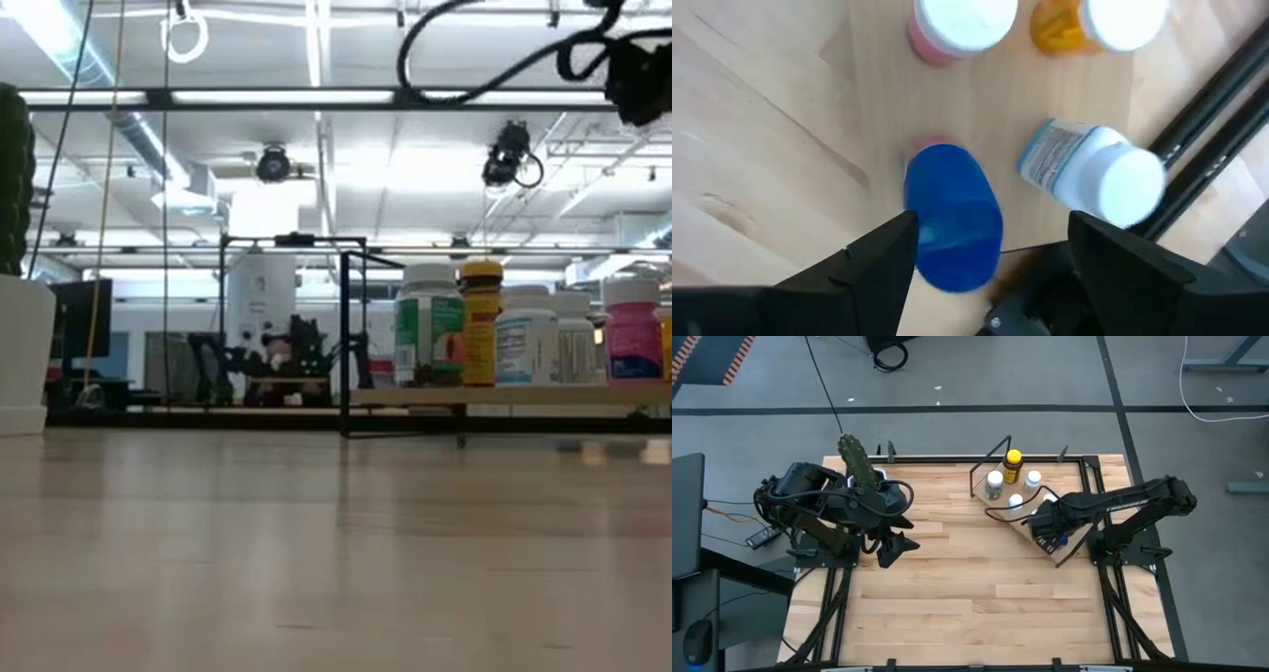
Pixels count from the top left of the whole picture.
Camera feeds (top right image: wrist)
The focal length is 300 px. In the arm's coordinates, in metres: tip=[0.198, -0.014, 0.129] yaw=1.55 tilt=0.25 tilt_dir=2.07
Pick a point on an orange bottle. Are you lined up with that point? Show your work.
Orange bottle: at (1055, 27)
Where the gripper would land: (986, 208)
Offset right in the picture: about 0.057 m
Offset up in the picture: about 0.084 m
Picture right, in the arm's axes = (cos(yaw), sin(yaw)) = (cos(1.55), sin(1.55)) = (0.021, 1.000)
Picture up, in the arm's axes = (-sin(yaw), cos(yaw)) = (-1.000, 0.021)
Move = offset right * picture right + offset up * picture up = 0.057 * (0.021, 1.000) + 0.084 * (-1.000, 0.021) = (-0.083, 0.059) m
New position = tip + move = (0.198, -0.014) + (-0.083, 0.059) = (0.115, 0.045) m
Distance to move = sqrt((-0.083)^2 + 0.059^2) = 0.102 m
Lined up (within 0.02 m)? 0.102 >= 0.02, so no
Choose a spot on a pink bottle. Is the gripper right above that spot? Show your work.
Pink bottle: at (963, 22)
Where the gripper would land: (986, 208)
Offset right in the picture: about -0.007 m
Offset up in the picture: about 0.071 m
Picture right, in the arm's axes = (cos(yaw), sin(yaw)) = (cos(1.55), sin(1.55)) = (0.021, 1.000)
Picture up, in the arm's axes = (-sin(yaw), cos(yaw)) = (-1.000, 0.021)
Move = offset right * picture right + offset up * picture up = -0.007 * (0.021, 1.000) + 0.071 * (-1.000, 0.021) = (-0.071, -0.006) m
New position = tip + move = (0.198, -0.014) + (-0.071, -0.006) = (0.127, -0.020) m
Distance to move = sqrt((-0.071)^2 + (-0.006)^2) = 0.071 m
Lined up (within 0.02 m)? 0.071 >= 0.02, so no
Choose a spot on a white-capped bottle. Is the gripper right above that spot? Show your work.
White-capped bottle: at (1101, 173)
Where the gripper would land: (986, 208)
Offset right in the picture: about 0.060 m
Offset up in the picture: about 0.009 m
Picture right, in the arm's axes = (cos(yaw), sin(yaw)) = (cos(1.55), sin(1.55)) = (0.021, 1.000)
Picture up, in the arm's axes = (-sin(yaw), cos(yaw)) = (-1.000, 0.021)
Move = offset right * picture right + offset up * picture up = 0.060 * (0.021, 1.000) + 0.009 * (-1.000, 0.021) = (-0.008, 0.060) m
New position = tip + move = (0.198, -0.014) + (-0.008, 0.060) = (0.190, 0.046) m
Distance to move = sqrt((-0.008)^2 + 0.060^2) = 0.061 m
Lined up (within 0.02 m)? 0.061 >= 0.02, so no
